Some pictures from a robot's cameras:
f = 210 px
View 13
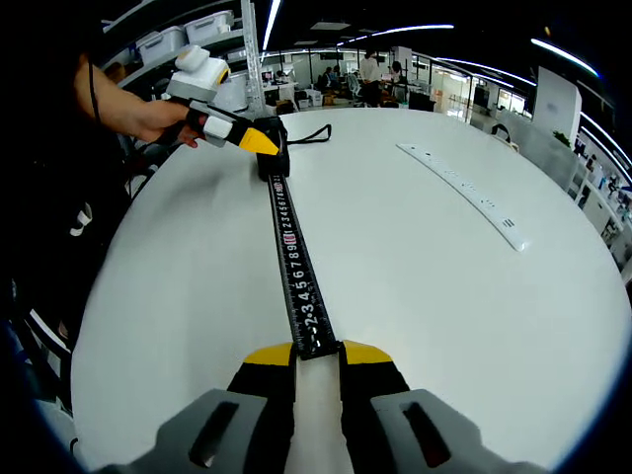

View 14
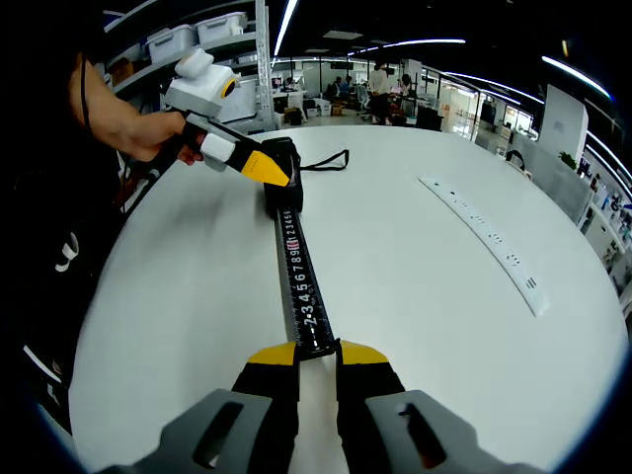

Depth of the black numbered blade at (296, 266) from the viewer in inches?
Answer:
approx. 6.2 inches
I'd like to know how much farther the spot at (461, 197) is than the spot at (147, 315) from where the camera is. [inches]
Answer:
approx. 5.8 inches
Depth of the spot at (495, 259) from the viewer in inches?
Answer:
approx. 7.6 inches
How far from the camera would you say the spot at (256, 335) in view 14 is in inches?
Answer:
approx. 5.7 inches
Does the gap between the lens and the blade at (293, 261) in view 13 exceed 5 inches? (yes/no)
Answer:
yes
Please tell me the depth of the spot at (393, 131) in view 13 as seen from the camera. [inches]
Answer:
approx. 16.8 inches
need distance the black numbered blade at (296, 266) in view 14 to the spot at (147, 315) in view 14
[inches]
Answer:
approx. 6.5 inches
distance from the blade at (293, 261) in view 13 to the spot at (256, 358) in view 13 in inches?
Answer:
approx. 3.6 inches
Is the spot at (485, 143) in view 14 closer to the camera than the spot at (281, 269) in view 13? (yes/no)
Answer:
no
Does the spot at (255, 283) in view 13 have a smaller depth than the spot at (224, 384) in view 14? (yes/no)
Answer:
no
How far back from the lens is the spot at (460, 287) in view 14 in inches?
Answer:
approx. 6.6 inches
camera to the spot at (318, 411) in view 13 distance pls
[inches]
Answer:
approx. 3.7 inches
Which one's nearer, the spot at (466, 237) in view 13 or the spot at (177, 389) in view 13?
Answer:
the spot at (177, 389) in view 13
